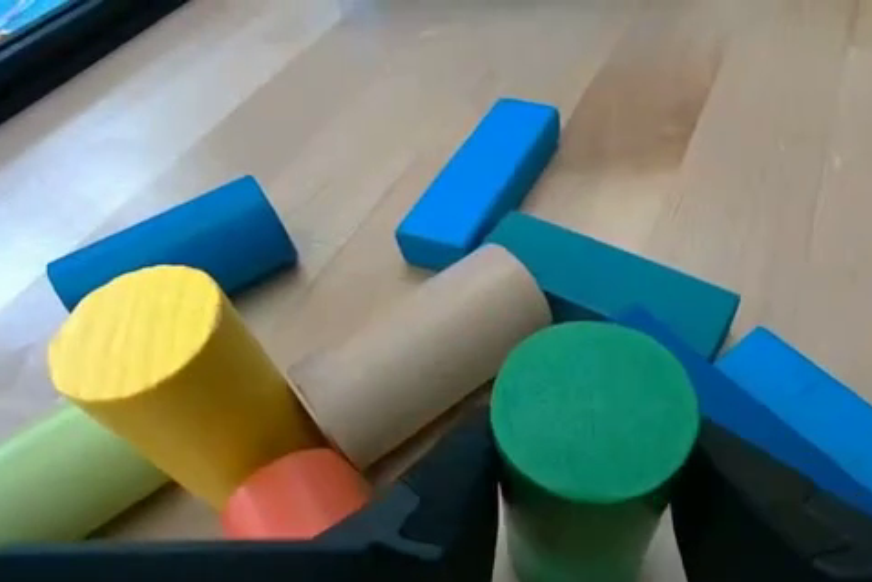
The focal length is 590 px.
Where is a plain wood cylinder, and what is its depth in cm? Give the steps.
Pixel: (427, 353)
Endpoints: (317, 424), (535, 285)
Size in the image = √((535 − 317)² + (424 − 285)²) = 259 px
Physical size ≈ 6.2 cm
Distance from the camera = focal length × physical size ÷ size in the image = 590 × 6.2 ÷ 259 = 14.1 cm
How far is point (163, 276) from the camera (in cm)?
10.8
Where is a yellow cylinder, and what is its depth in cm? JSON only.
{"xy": [161, 363], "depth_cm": 9.7}
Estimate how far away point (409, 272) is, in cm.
18.9
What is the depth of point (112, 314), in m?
0.104
